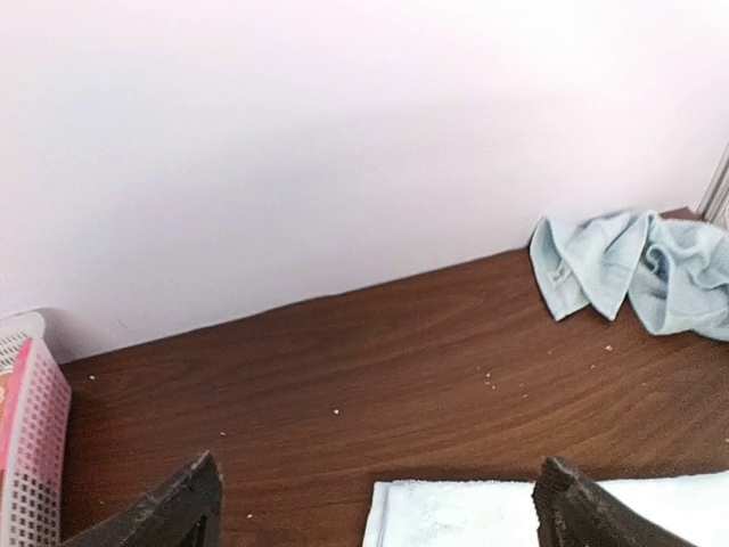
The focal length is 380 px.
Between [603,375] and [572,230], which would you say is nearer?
[603,375]

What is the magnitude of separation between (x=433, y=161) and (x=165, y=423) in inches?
14.36

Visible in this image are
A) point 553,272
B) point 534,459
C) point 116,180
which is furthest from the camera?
point 553,272

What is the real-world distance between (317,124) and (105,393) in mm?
373

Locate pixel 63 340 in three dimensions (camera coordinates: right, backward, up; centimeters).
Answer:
(-38.3, -36.2, -6.8)

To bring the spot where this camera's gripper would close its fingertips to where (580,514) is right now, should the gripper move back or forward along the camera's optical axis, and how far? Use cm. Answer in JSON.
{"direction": "back", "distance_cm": 2.6}

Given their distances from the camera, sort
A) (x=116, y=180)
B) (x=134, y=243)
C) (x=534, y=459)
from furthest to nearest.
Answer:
(x=134, y=243), (x=534, y=459), (x=116, y=180)

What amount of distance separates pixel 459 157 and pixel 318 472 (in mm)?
305

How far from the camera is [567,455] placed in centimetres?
28.1

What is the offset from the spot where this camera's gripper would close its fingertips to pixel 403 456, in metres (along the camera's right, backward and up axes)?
(0.023, -0.207, -0.091)

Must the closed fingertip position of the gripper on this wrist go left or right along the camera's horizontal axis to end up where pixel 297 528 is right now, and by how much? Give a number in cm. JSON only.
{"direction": "left", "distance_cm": 6.4}

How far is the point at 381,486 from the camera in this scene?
275 mm

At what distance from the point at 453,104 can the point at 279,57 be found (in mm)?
146

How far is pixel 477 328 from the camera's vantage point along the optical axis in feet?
1.24

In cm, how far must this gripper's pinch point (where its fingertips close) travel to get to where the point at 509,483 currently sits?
22.3

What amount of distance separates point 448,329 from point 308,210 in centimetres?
18.0

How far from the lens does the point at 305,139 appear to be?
0.29 metres

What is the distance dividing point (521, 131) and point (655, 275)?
23.1cm

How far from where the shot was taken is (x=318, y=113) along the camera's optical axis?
0.27 meters

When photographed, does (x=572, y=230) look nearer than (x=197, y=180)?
No

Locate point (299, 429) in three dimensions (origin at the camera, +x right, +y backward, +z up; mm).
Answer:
(-68, -324, -129)

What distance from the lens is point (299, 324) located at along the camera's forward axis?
40.2cm

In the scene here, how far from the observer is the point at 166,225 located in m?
0.31

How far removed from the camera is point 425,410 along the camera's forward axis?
326mm

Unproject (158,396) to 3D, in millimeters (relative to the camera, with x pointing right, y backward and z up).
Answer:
(-230, -353, -118)

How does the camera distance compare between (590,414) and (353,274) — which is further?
(353,274)

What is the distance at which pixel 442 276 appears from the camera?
0.43 m
